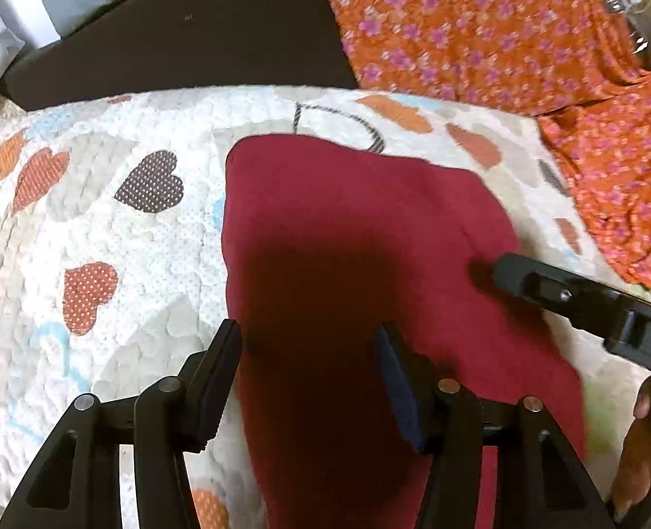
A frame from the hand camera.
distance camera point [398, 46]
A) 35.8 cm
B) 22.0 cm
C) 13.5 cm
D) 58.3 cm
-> A) 35.8 cm
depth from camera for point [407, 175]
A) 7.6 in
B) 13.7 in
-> A) 7.6 in
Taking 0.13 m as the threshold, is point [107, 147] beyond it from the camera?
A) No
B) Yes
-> B) Yes
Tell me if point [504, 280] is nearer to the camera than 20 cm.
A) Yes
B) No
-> A) Yes
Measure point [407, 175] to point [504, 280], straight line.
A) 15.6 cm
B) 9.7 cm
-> B) 9.7 cm
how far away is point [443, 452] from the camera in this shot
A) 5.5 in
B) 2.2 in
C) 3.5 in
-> B) 2.2 in
